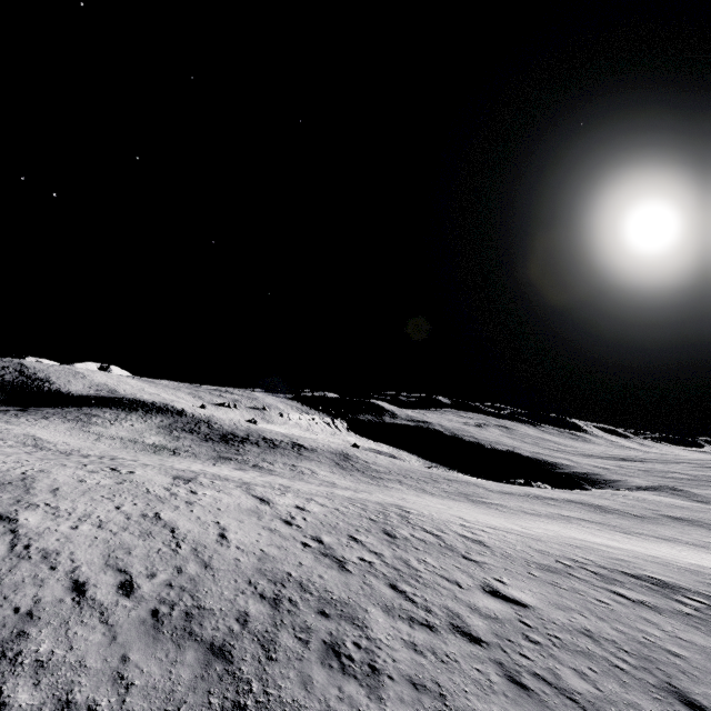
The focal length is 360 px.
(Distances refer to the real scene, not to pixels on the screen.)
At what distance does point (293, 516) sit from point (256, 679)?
31.0 ft

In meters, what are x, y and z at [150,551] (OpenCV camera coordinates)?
(-6.20, 5.93, 10.75)

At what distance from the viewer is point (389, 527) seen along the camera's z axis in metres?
17.3

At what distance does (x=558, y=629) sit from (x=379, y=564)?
5523 millimetres

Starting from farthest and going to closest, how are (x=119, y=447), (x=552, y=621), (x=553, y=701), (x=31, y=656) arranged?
(x=119, y=447), (x=552, y=621), (x=553, y=701), (x=31, y=656)

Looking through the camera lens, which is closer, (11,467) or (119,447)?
(11,467)

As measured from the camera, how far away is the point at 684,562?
21.6 meters

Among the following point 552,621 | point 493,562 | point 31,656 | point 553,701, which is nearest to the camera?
point 31,656

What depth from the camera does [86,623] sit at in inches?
298

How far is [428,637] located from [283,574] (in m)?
4.40

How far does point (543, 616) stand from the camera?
1081 centimetres

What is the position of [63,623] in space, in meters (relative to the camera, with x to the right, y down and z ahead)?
(-6.13, 5.64, 7.47)

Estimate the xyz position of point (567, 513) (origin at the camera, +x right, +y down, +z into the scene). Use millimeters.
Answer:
(24985, 18689, 41969)

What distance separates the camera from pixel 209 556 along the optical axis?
11070 mm

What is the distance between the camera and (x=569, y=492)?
62500mm

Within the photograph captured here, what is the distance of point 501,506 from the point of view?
40688 mm

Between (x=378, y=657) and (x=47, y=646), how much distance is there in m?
6.67

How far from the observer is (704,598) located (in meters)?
14.5

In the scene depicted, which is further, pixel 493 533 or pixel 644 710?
pixel 493 533

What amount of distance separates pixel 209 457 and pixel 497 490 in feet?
137

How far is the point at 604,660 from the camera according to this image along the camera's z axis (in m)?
9.13

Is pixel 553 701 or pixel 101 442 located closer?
pixel 553 701

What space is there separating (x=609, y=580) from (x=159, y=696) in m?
16.8
